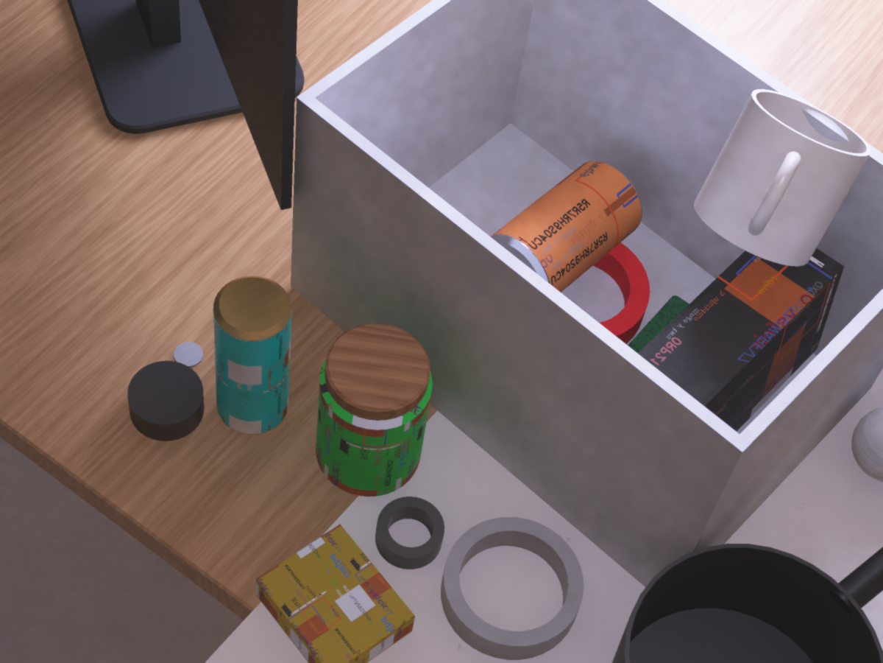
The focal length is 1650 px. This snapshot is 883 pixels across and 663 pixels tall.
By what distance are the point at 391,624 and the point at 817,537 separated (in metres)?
0.328

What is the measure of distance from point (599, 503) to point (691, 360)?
4.77 inches

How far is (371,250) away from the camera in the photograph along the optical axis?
1.165m

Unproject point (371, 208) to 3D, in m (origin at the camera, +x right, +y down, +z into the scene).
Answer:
(-0.047, -0.084, 1.129)

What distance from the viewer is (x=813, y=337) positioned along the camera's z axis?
3.986 ft

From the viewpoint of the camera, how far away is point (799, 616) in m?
1.137

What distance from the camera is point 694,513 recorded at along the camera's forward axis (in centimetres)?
107.0

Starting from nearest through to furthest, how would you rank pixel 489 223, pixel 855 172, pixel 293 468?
pixel 855 172, pixel 293 468, pixel 489 223

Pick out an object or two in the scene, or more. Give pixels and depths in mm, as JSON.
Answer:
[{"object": "coin", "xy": [188, 353], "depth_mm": 1248}, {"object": "box", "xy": [334, 602], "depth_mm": 1119}]

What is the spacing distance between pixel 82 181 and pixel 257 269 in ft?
0.540

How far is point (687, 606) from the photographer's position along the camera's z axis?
1161 millimetres

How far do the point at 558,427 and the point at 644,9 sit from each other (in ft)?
1.034

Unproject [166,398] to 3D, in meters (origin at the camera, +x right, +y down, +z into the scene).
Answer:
(-0.199, 0.049, 1.199)

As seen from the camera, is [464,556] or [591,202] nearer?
[464,556]

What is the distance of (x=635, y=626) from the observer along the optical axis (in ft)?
3.674

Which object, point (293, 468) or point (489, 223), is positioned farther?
point (489, 223)

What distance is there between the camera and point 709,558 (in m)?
1.102

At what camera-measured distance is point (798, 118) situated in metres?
1.153
